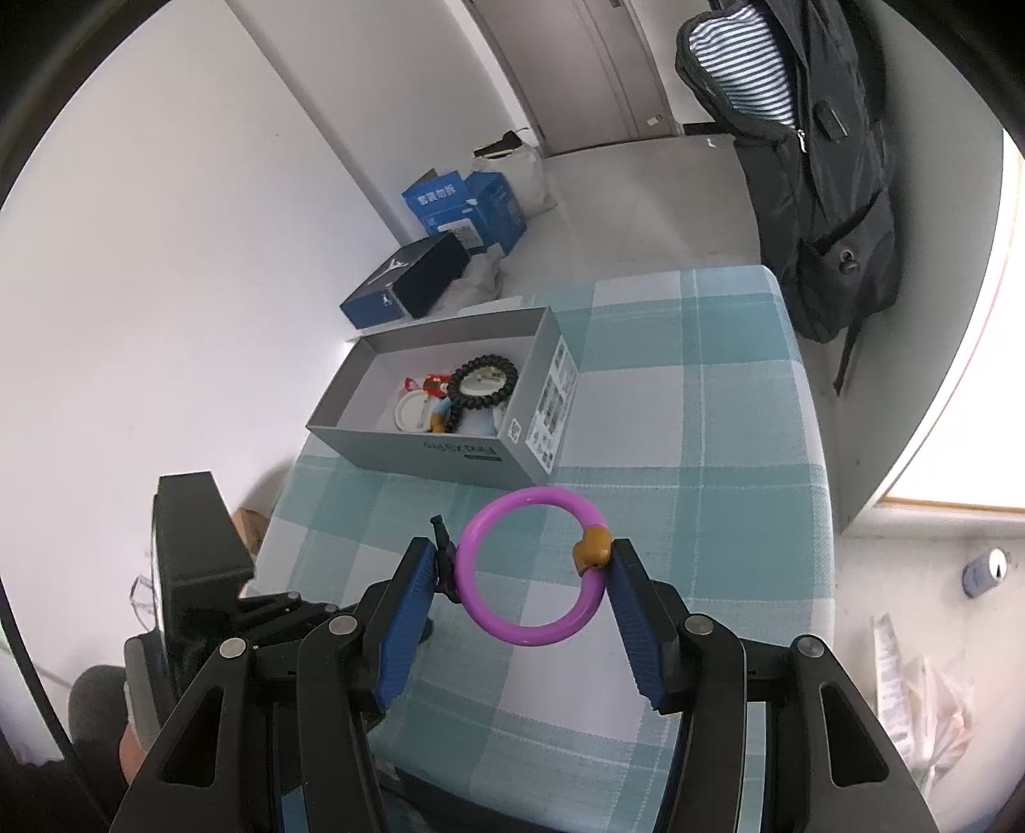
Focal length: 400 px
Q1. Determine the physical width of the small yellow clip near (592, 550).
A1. Somewhere near 12 mm.

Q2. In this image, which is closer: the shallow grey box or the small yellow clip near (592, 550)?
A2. The small yellow clip is closest.

